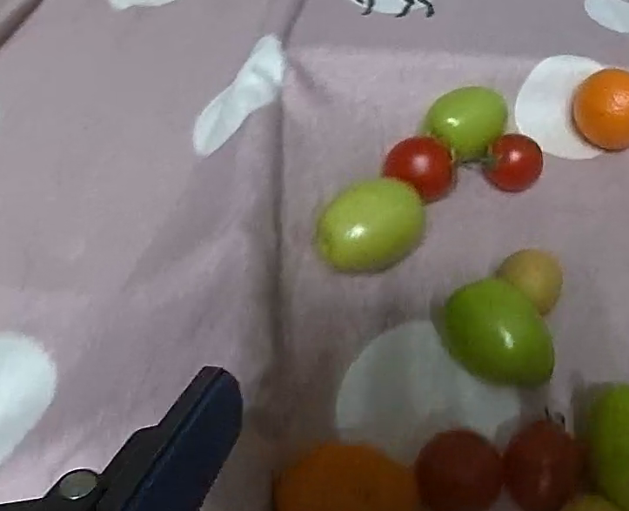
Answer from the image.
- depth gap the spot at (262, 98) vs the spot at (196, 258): 2 inches.
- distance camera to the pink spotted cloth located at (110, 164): 10 inches.
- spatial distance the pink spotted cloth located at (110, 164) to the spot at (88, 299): 3 inches.
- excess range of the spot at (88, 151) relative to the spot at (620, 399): 4 inches.
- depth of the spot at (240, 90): 10 inches.
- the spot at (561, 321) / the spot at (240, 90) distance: 7 inches.
